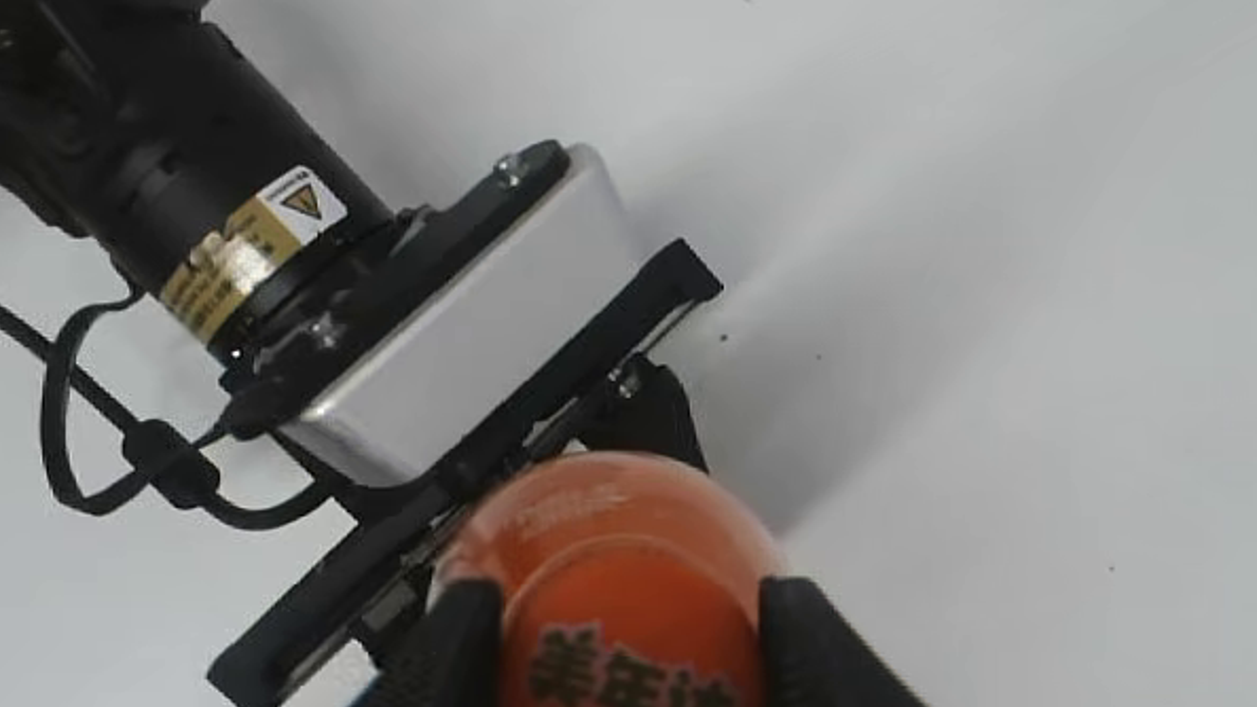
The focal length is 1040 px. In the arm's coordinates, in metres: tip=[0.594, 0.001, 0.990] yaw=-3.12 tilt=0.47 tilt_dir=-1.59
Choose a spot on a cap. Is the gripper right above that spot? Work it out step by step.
Cap: pixel (633, 697)
Spot straight below the gripper: (636, 667)
Offset right in the image ~ -0.001 m
Offset up in the image ~ -0.001 m
Image right, in the arm's axes = (cos(yaw), sin(yaw)) = (cos(-3.12), sin(-3.12)) = (-1.000, -0.022)
Image up, in the arm's axes = (-sin(yaw), cos(yaw)) = (0.022, -1.000)
Move = offset right * image right + offset up * image up = -0.001 * (-1.000, -0.022) + (-0.001) * (0.022, -1.000) = (0.001, 0.001) m
Goal = tip + move = (0.594, 0.001) + (0.001, 0.001) = (0.595, 0.002) m
Length of the move = sqrt(0.001**2 + 0.001**2) = 0.001 m
Lined up (within 0.02 m)? 0.001 < 0.02, so yes
